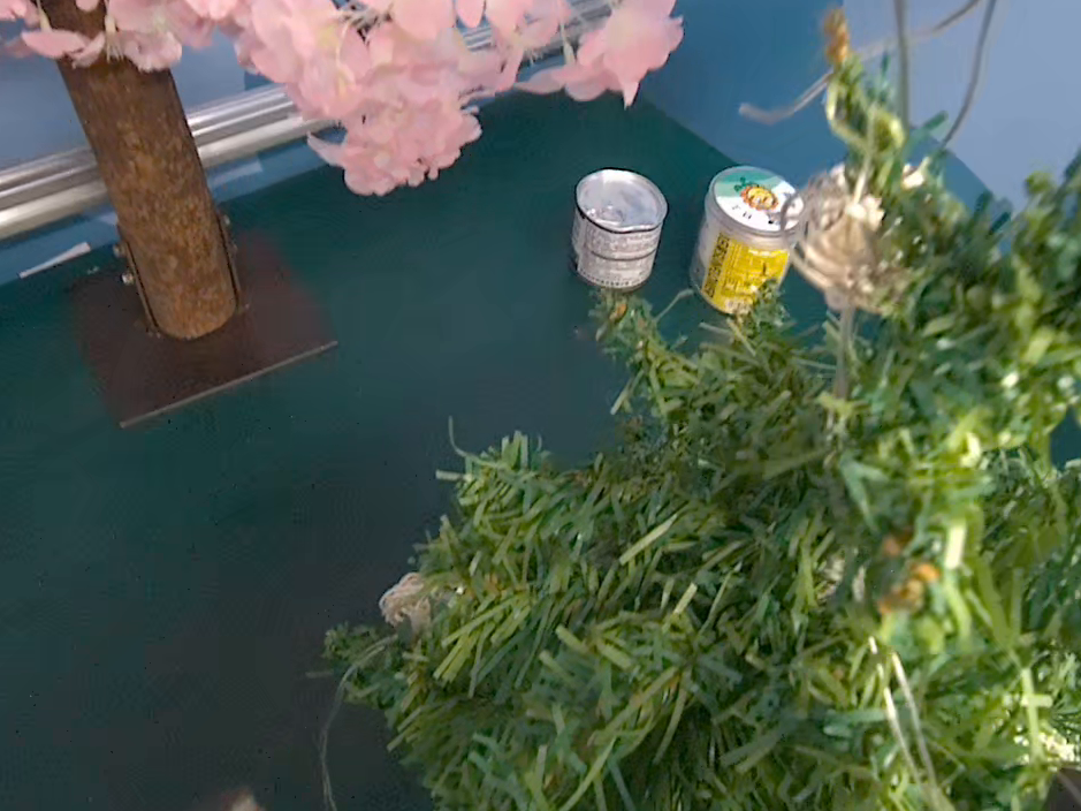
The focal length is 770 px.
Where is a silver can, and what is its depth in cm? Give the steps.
Location: (618, 201)
Endpoints: (572, 224), (660, 234)
Size in the image = sqrt((660 - 572)^2 + (234 - 224)^2) = 89 px
Real size: about 7.1 cm
Distance = focal length * real size / size in the image = 770 * 7.1 / 89 = 61.4 cm
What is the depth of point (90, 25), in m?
0.344
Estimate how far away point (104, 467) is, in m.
0.462
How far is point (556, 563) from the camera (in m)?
0.196
